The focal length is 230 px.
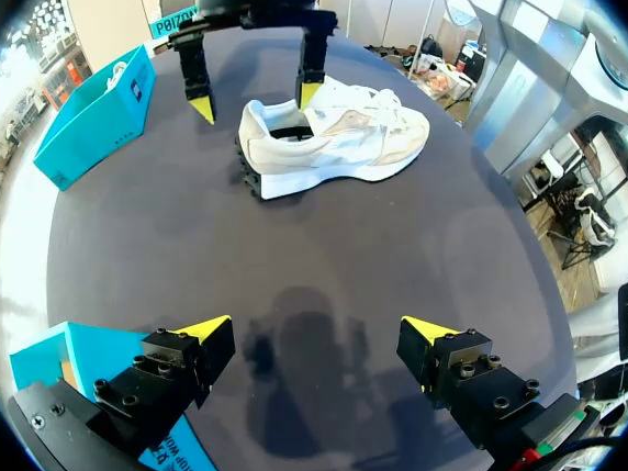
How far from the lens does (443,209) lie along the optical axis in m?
0.307

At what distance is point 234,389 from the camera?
21.0 centimetres

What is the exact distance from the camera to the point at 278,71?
44.5 centimetres

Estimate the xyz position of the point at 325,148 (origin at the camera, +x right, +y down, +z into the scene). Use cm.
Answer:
(1.3, -9.8, 24.9)

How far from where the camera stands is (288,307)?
0.822 ft

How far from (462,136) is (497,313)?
1.147 ft

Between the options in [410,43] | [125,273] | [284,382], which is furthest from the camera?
[410,43]

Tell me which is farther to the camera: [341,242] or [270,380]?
[341,242]

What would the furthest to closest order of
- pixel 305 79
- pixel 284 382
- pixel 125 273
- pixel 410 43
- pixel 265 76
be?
pixel 410 43, pixel 265 76, pixel 125 273, pixel 284 382, pixel 305 79

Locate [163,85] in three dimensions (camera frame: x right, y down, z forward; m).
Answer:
(-0.433, -0.425, 0.452)

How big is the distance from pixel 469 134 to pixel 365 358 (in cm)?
81.5

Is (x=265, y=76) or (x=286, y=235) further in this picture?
(x=265, y=76)

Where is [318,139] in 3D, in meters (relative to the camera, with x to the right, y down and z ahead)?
(0.005, -0.104, 0.238)

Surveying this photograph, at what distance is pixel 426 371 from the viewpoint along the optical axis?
0.073m

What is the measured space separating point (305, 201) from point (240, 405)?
269mm

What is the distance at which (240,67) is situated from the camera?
0.462 meters

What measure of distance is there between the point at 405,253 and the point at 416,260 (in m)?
0.018

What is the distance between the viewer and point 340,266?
0.890ft

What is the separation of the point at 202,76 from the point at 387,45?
9.426 ft

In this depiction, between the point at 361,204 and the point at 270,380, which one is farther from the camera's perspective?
the point at 361,204

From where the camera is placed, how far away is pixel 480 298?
255mm

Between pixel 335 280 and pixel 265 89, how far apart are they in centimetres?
40.9

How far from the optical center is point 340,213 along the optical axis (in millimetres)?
299
